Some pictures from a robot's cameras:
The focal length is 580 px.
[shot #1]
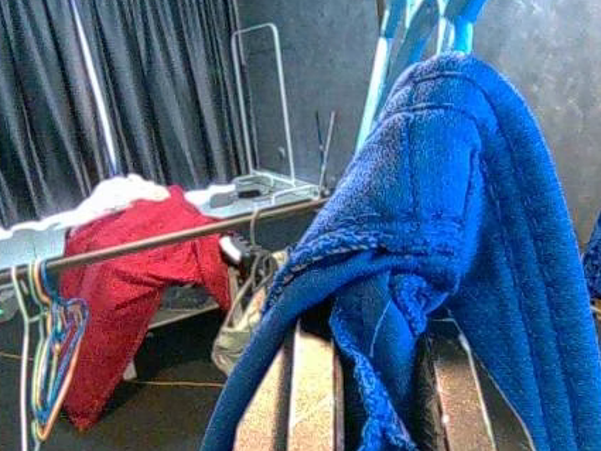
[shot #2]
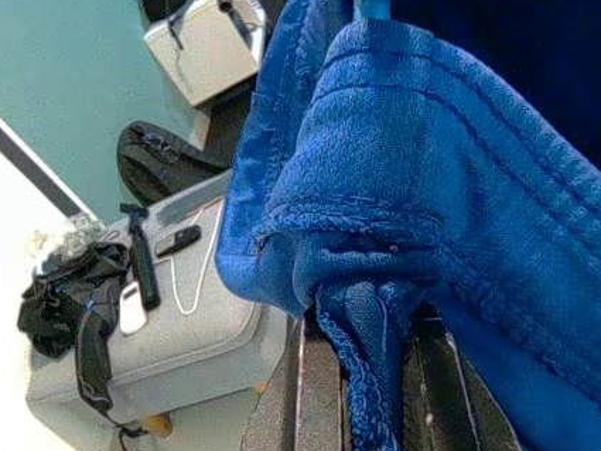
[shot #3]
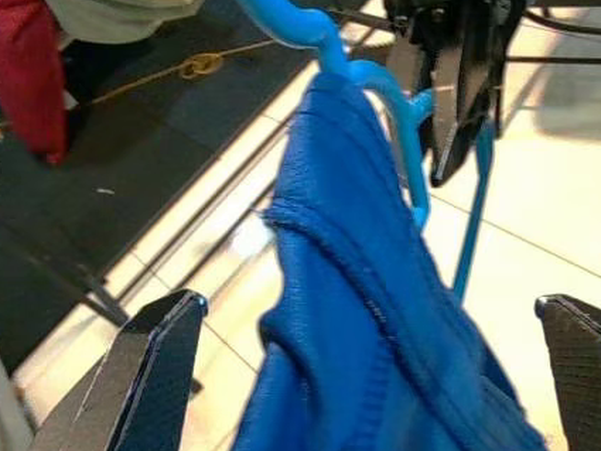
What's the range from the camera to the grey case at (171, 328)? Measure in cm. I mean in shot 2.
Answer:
It's roughly 96.8 cm from the lens.
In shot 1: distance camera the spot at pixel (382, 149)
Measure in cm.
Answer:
That's 9.8 cm.
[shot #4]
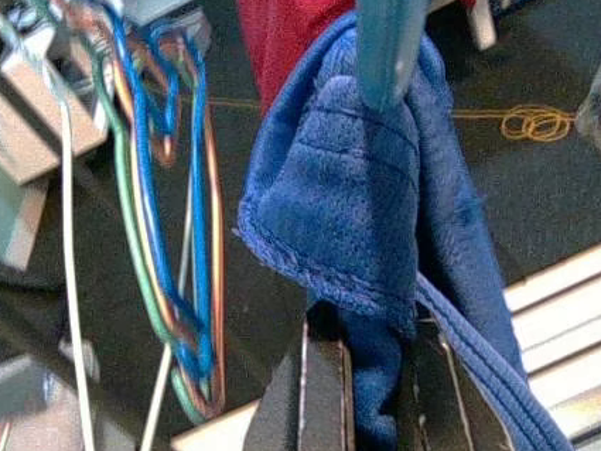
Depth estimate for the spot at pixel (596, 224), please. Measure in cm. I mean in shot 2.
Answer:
Approximately 8.8 cm.
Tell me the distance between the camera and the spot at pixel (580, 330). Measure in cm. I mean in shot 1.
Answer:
9.6 cm, roughly.
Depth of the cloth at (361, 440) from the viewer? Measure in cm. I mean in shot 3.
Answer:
Approximately 11.0 cm.
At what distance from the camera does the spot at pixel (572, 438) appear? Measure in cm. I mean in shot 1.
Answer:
The depth is 9.3 cm.
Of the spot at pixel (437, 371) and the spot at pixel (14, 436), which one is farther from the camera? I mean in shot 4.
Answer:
the spot at pixel (14, 436)
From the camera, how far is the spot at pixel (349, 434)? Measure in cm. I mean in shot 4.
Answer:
Around 7.1 cm.
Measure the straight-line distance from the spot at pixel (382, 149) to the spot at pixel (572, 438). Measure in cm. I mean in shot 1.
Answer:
Around 5.8 cm.
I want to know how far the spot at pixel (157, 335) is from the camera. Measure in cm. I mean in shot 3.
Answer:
Depth: 8.8 cm.
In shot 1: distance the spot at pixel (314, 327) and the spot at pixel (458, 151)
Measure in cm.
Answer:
Straight line: 3.8 cm.
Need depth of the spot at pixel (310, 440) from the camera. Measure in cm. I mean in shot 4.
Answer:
It's roughly 7.0 cm from the lens.
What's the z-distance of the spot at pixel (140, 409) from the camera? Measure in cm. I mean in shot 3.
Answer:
I'd say 7.7 cm.
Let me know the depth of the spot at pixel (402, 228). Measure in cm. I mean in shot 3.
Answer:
Its depth is about 14.5 cm.
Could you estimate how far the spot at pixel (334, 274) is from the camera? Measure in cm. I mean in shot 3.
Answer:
It's roughly 11.1 cm from the lens.
